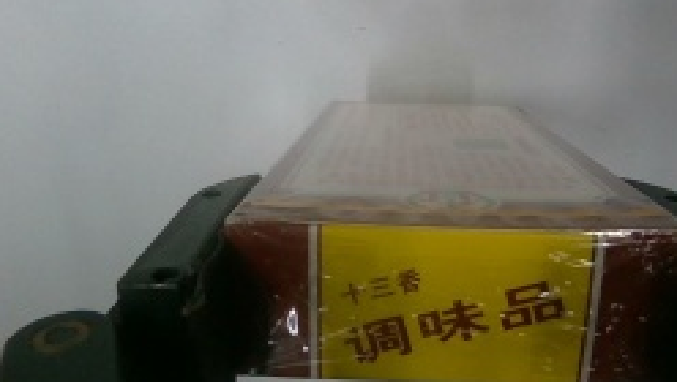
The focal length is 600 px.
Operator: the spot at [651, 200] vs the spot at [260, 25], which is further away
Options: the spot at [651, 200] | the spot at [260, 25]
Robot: the spot at [260, 25]
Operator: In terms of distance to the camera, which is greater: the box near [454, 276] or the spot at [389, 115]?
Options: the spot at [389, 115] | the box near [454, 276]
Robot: the spot at [389, 115]
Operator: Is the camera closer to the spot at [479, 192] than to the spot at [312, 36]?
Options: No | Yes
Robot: Yes
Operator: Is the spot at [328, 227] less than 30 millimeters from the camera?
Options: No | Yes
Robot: No
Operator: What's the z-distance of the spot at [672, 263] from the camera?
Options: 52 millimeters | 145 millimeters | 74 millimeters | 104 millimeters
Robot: 74 millimeters
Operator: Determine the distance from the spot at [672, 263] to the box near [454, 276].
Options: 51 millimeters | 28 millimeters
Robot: 28 millimeters
